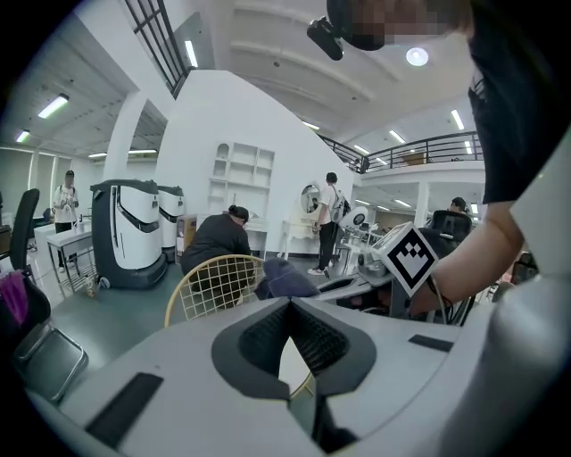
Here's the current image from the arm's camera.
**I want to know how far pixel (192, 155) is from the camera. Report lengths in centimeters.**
~176.7 cm

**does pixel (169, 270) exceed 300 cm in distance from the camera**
No

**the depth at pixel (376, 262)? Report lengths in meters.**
~0.166 m

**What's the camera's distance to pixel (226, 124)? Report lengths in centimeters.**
~183.3 cm

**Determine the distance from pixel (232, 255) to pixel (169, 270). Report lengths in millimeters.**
~1590 mm

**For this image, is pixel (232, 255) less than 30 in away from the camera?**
Yes

